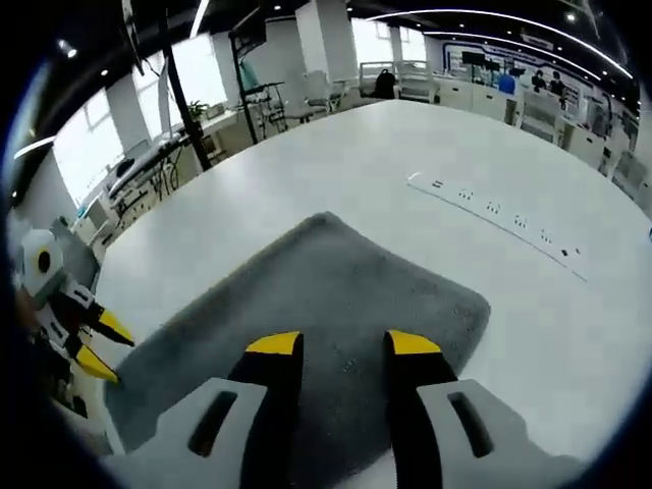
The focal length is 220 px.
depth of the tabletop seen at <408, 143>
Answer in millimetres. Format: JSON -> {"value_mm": 387}
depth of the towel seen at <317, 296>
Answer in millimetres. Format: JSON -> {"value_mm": 161}
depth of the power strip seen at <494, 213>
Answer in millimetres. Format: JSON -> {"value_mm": 212}
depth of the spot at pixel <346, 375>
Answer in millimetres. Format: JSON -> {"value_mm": 113}
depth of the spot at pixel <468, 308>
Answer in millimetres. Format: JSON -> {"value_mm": 124}
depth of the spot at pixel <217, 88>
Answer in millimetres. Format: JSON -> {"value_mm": 3016}
